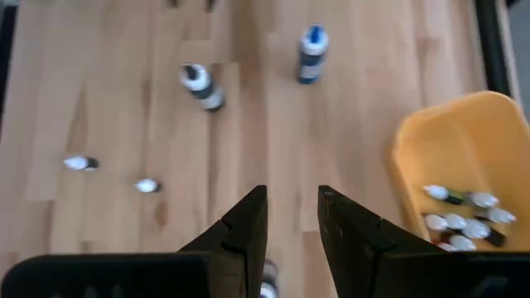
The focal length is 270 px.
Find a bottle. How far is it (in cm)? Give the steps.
Pixel: (313, 40)
Endpoints: (299, 51), (325, 57)
Apparent size = sqrt((325 - 299)**2 + (57 - 51)**2) = 27 px
Actual size ~ 3.3 cm
Depth = focal length * actual size / apparent size = 270 * 3.3 / 27 = 33.0 cm
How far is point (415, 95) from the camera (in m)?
0.389
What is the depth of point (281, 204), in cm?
37.1
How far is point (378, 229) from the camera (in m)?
0.068
